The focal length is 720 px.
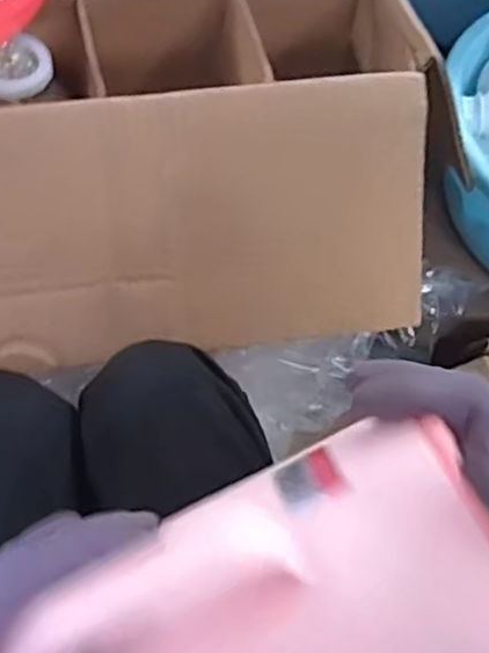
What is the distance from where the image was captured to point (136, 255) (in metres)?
0.48

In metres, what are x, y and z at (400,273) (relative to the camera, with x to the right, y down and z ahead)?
(0.106, -0.038, 0.521)

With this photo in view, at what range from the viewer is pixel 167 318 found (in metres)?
0.50

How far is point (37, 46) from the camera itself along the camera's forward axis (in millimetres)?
486

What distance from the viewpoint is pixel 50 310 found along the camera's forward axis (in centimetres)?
49.0

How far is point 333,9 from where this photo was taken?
57.1cm

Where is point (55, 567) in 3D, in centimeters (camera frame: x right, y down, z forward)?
(-7.1, 8.8, 26.0)

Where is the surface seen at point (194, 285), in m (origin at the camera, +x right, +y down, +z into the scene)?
(-0.037, -0.029, 0.495)

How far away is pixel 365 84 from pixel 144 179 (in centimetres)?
15.6

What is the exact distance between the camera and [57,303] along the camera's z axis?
0.49 metres

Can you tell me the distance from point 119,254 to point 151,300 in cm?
3.8

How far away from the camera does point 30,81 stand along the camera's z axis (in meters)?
0.48

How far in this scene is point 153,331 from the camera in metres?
0.50

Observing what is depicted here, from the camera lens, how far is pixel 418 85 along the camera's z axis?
19.12 inches
